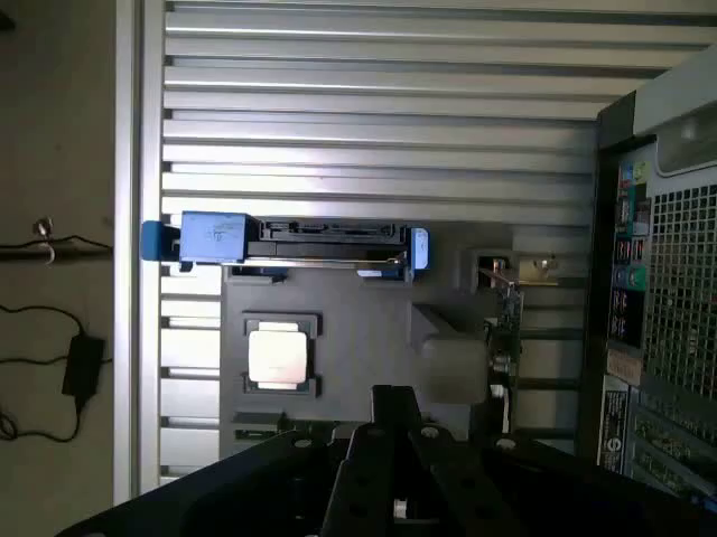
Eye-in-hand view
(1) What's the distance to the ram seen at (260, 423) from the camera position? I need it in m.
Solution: I'd estimate 0.315 m.
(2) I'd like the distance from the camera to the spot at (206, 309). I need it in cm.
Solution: It's about 34.0 cm away.
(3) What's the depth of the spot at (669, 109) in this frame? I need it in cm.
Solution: The spot at (669, 109) sits about 24.5 cm away.
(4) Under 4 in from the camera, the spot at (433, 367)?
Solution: No
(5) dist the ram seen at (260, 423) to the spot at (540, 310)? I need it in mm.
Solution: They're about 225 mm apart.
